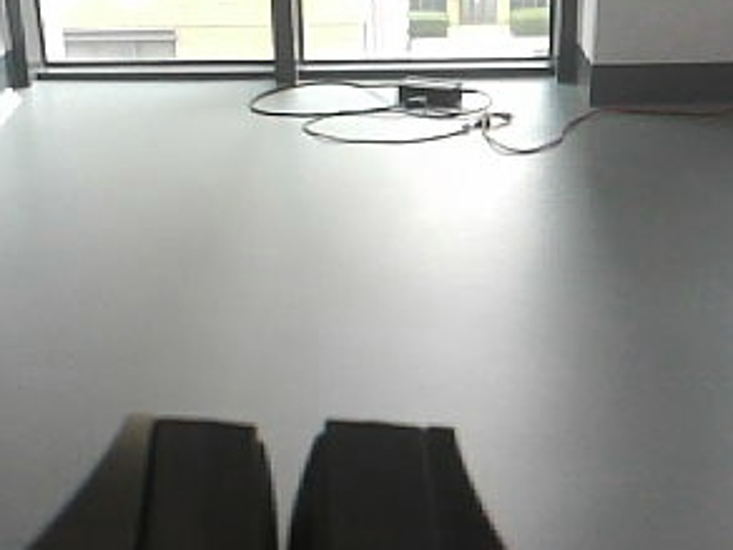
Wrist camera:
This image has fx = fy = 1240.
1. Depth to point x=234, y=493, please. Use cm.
Roughly 10.6 cm.
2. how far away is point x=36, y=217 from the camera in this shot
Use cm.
Roughly 267.4 cm.
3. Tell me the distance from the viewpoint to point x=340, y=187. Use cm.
Roughly 282.6 cm.
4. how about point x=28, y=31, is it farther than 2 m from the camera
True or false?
True.
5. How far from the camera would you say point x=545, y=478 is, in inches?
Roughly 69.0 in.
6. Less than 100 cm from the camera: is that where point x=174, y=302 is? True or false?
False.
